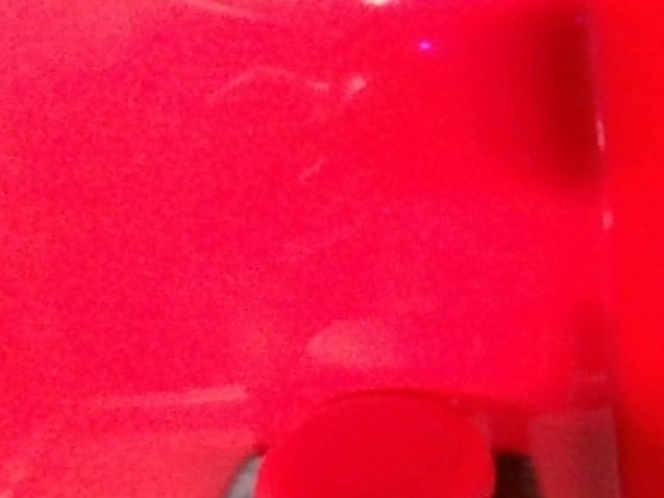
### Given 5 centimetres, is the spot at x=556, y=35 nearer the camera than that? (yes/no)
No

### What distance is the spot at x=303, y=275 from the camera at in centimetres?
15.0 centimetres

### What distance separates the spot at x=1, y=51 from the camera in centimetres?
14.3 centimetres

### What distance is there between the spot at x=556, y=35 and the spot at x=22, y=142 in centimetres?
9.0 centimetres

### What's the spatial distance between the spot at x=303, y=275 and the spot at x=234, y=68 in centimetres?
3.7 centimetres

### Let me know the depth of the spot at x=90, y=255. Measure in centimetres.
15.5 centimetres

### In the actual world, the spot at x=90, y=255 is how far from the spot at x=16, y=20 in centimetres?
4.1 centimetres

